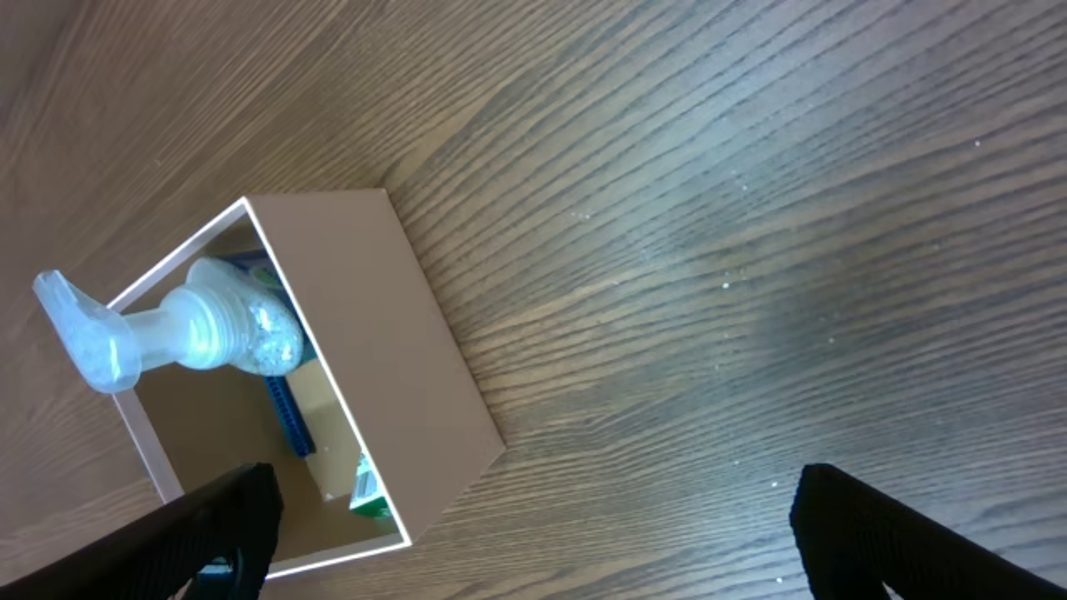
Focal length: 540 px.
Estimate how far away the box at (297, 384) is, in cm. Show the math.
Physical span ≈ 21.5 cm
Edge pixels: (142, 458), (442, 317)
Span in the image = √((442 − 142)² + (458 − 317)²) = 331 px
Distance = focal length × physical span ÷ span in the image = 540 × 21.5 ÷ 331 = 35.1 cm
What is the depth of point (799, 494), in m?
0.094
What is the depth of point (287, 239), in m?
0.266
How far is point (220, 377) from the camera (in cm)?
39.9
